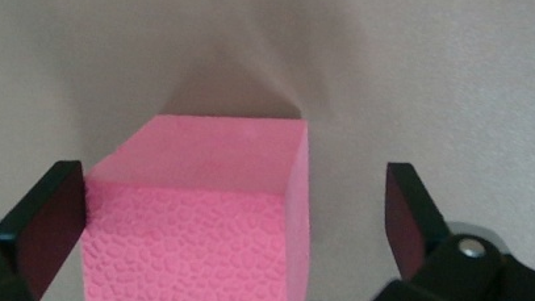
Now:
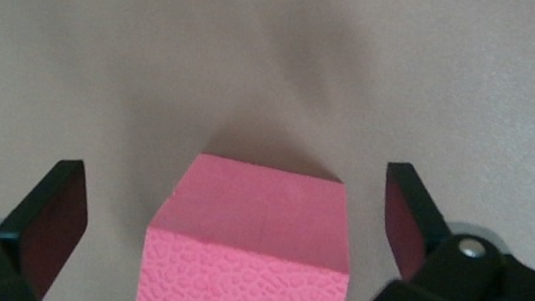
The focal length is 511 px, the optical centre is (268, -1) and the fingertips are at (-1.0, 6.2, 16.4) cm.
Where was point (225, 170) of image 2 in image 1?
[180, 125]
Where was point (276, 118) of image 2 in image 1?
[239, 77]
